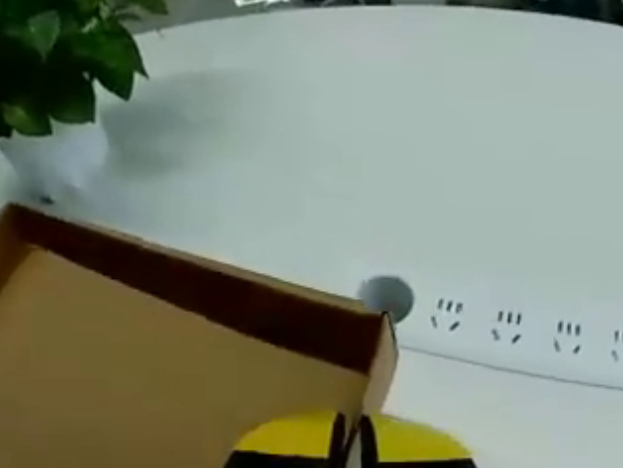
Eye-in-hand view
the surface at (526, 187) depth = 12.7 inches
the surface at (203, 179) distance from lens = 17.3 inches
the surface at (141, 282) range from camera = 8.3 inches
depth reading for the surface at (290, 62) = 23.4 inches
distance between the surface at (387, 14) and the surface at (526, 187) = 19.3 inches
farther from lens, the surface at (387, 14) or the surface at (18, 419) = the surface at (387, 14)
